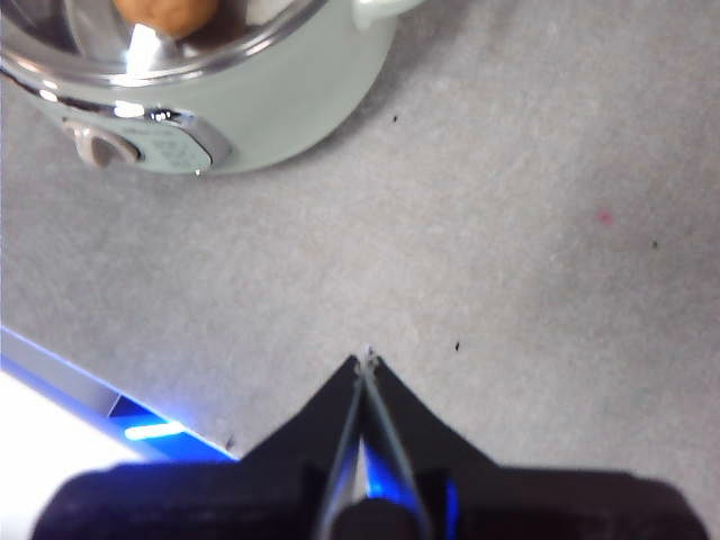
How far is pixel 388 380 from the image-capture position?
0.111m

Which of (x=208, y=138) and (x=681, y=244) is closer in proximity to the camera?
(x=208, y=138)

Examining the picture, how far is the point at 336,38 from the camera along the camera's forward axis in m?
0.260

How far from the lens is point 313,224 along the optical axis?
36.1cm

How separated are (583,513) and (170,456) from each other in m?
0.343

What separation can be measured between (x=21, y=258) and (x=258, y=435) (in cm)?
21.3

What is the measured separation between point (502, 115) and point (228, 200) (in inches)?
8.11

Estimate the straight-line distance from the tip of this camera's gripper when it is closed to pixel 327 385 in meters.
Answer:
0.026

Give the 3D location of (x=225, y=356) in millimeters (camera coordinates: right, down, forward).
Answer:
(-99, 60, 350)

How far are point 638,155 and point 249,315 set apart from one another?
29.4 cm

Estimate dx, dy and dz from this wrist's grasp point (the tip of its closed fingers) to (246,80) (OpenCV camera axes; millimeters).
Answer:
(-59, -117, 113)

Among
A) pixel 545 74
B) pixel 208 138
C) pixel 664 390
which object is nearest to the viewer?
pixel 208 138

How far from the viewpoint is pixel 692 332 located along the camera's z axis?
13.27 inches

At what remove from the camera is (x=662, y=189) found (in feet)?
1.155

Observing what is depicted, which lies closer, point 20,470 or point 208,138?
point 208,138

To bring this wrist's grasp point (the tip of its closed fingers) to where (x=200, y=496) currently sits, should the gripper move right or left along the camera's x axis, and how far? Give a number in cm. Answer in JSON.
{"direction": "left", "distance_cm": 1.7}

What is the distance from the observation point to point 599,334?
0.340 meters

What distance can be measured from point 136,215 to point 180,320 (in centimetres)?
8.3

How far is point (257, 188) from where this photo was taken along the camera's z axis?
0.366m

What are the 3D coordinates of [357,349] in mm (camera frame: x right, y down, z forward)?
(-8, 55, 347)

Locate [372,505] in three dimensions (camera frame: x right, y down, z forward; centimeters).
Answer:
(0.1, 3.3, 7.0)

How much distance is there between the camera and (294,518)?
0.173 feet

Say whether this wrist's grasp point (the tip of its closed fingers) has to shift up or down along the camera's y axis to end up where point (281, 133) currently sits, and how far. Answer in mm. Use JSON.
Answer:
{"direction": "up", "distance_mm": 107}

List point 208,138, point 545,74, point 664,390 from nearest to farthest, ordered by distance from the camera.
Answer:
1. point 208,138
2. point 664,390
3. point 545,74

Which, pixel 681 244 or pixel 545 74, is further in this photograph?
pixel 545 74

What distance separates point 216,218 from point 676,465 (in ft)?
1.143

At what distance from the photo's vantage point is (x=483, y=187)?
35.9 cm
